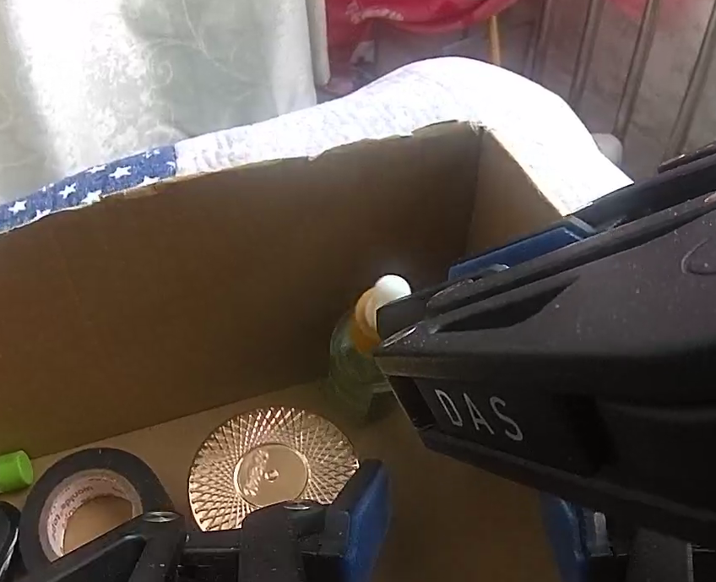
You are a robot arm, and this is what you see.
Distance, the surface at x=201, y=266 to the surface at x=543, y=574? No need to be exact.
Looks like 17 cm.
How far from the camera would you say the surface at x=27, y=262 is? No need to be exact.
Close to 19 cm.
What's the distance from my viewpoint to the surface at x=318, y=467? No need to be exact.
The camera is 20 cm from the surface at x=318, y=467.
